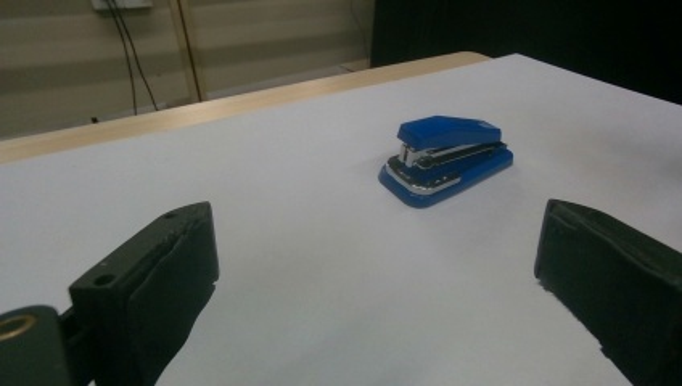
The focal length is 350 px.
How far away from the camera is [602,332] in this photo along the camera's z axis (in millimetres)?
73

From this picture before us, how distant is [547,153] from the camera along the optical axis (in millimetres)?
359

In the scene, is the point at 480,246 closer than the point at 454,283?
No

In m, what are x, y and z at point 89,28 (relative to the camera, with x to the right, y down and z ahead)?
(-0.815, -0.534, 1.119)

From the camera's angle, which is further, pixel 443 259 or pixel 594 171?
pixel 594 171

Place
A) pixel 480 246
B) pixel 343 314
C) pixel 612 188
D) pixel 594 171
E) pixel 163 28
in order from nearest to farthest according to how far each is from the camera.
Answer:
1. pixel 343 314
2. pixel 480 246
3. pixel 612 188
4. pixel 594 171
5. pixel 163 28

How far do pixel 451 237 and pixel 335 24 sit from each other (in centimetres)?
164.0

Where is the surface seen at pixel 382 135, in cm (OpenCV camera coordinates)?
(4.3, -6.1, 37.2)

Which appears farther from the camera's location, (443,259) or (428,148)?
(428,148)

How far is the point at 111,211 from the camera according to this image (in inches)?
10.50

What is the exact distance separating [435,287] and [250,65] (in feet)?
4.953

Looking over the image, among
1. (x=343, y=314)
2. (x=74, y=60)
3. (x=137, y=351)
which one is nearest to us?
(x=137, y=351)

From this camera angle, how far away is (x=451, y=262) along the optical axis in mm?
242

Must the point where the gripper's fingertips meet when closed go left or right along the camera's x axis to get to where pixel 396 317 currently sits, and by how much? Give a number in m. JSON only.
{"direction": "right", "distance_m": 0.023}

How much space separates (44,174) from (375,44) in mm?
1447

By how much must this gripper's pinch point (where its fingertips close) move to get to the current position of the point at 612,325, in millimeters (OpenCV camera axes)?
(46, 20, -43)

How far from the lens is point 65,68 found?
1.130 metres

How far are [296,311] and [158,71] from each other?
1392 mm

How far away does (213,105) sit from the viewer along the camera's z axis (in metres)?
0.463

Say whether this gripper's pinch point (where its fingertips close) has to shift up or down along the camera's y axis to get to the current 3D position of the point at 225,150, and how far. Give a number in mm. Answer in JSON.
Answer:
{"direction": "up", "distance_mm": 49}

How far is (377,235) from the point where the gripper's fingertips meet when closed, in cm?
14.8

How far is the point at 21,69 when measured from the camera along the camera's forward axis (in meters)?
1.070

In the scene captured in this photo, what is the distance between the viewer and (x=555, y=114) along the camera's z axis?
0.431 metres

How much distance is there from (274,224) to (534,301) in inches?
7.24

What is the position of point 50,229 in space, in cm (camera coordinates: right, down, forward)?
(-20.9, 2.6, 24.9)

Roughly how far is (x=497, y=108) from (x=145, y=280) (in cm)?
45.8

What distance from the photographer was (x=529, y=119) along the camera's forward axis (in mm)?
419
